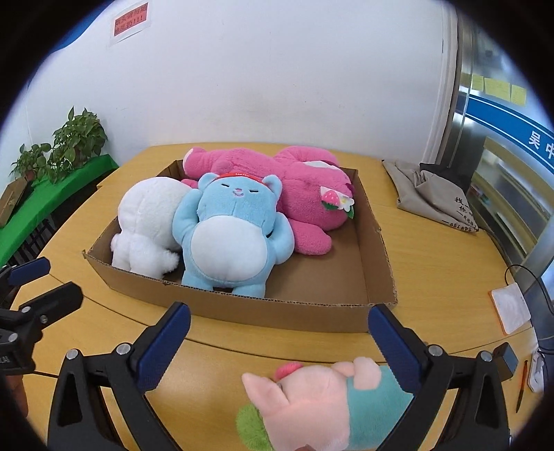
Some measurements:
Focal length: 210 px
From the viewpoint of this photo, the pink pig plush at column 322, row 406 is 13.4 cm away.
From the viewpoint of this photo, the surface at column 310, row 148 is 42.7 cm away.
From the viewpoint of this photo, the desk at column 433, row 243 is 41.5 cm away.
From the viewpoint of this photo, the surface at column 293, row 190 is 35.5 cm away.
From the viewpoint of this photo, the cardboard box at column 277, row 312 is 23.2 cm away.
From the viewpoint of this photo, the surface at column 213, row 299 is 22.6 cm away.
